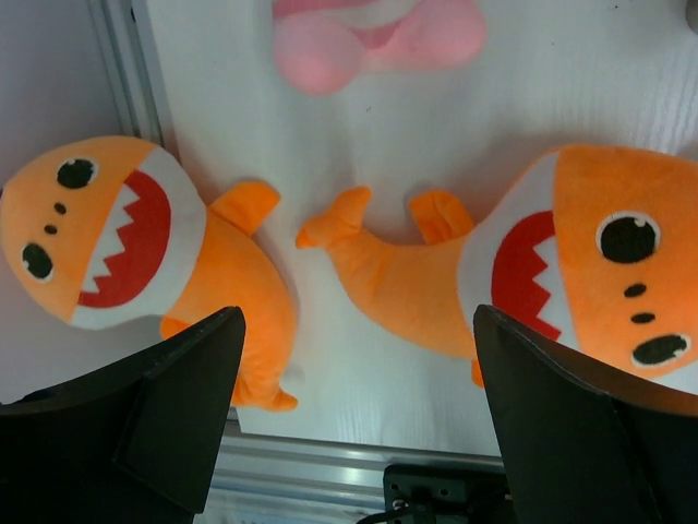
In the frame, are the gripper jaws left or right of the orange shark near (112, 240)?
right

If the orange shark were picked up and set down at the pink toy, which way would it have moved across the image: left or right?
right

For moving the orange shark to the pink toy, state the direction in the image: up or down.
up

